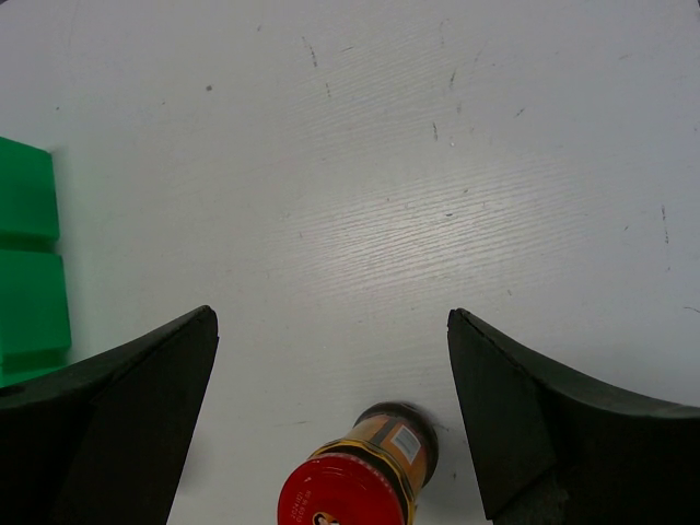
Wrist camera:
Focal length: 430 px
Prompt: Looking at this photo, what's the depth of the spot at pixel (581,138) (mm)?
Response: 303 millimetres

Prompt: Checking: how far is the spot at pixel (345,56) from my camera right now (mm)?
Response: 368 millimetres

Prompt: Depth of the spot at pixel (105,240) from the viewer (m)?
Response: 0.446 metres

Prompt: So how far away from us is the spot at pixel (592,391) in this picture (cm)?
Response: 7.8 centimetres

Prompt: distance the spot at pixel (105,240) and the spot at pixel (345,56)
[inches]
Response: 12.0 inches

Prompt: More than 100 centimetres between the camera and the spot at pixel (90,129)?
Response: no

